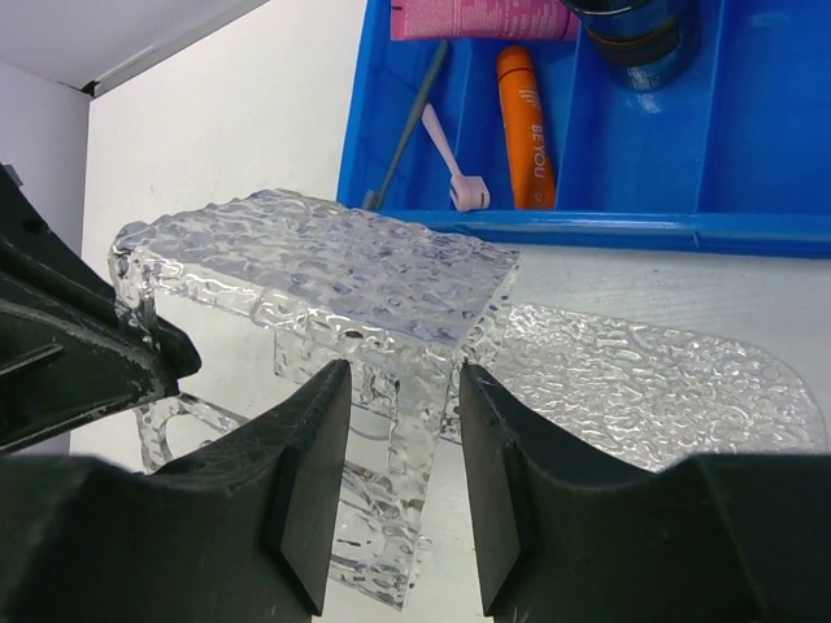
Input: Determine whether the gripper is lined up with the orange toothpaste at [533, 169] to a tolerance of 5 centimeters.
Output: No.
Input: Which way should I jog the tool to line it up with the blue bin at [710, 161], left or right? Reply in plain English.
Output: It's right for the blue bin.
Input: Along the approach axis only, how far from the fingertips to the blue bin, in centimetres? No need to be exact. Reply in plain English.
Output: Roughly 20 centimeters.
Input: how far forward along the approach axis is the orange toothpaste relative to the finger tips
I need it in centimetres. No need to be exact. Reply in plain English.
Output: Around 24 centimeters forward.
